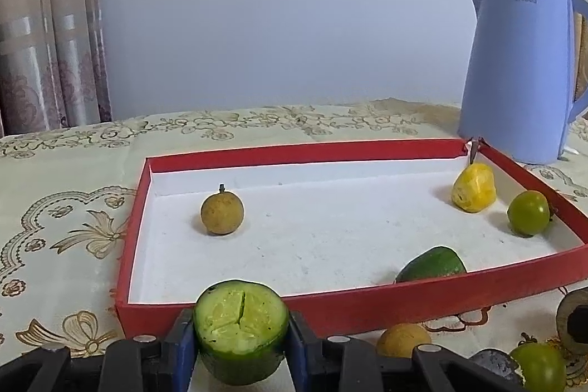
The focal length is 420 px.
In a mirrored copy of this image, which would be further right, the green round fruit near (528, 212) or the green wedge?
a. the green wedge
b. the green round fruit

a.

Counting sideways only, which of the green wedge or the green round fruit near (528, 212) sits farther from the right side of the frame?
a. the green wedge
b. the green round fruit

a.

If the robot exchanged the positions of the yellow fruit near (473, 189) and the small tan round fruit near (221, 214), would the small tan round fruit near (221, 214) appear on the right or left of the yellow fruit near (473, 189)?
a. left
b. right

b.

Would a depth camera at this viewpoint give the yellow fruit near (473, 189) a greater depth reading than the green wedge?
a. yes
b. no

a.

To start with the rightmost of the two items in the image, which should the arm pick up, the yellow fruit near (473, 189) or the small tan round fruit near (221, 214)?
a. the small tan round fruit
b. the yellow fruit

b.

